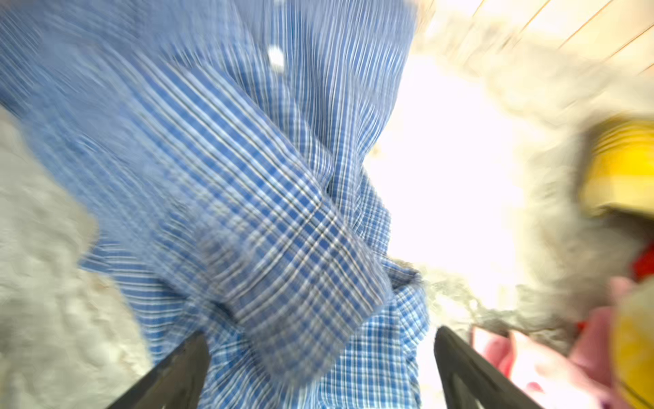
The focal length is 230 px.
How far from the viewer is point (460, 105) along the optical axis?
0.266 meters

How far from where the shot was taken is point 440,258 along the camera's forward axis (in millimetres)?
214

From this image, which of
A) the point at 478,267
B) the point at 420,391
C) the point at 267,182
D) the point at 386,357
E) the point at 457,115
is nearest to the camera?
the point at 267,182

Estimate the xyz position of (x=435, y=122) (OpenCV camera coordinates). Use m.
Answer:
(0.126, -0.090, 0.253)

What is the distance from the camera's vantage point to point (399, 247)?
21.0cm

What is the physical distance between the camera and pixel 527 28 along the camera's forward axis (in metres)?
0.333

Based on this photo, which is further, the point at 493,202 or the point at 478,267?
the point at 493,202

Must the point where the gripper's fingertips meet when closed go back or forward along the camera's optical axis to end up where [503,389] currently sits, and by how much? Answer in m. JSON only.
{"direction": "back", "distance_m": 0.031}

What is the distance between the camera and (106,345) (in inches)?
6.37

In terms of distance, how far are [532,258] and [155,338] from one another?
12.91 inches

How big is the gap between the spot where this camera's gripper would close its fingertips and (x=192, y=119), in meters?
0.107

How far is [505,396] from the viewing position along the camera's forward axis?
0.199ft

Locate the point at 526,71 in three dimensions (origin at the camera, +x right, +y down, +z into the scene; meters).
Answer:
(0.267, -0.169, 0.298)

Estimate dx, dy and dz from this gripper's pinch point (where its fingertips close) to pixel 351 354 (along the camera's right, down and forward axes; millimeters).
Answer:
(20, 38, 57)

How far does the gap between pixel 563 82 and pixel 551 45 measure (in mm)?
59

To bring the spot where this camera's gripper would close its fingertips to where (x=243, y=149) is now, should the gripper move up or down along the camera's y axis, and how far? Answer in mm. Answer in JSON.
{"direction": "up", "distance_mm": 78}

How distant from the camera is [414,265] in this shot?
0.208 meters

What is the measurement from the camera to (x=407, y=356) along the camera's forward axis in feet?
0.505

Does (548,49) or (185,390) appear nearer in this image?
(185,390)

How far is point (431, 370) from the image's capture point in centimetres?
19.0

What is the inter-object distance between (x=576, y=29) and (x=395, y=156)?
0.352m

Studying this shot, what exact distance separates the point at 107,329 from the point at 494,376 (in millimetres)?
229

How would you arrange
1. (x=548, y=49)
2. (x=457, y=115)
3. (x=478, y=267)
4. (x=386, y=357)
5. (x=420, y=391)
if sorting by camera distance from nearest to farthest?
(x=386, y=357), (x=420, y=391), (x=478, y=267), (x=457, y=115), (x=548, y=49)

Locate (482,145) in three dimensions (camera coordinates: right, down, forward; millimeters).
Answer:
(181, -68, 256)

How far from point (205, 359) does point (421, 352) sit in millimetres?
173

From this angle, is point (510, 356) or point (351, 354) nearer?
point (351, 354)

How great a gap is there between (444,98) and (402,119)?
0.064 metres
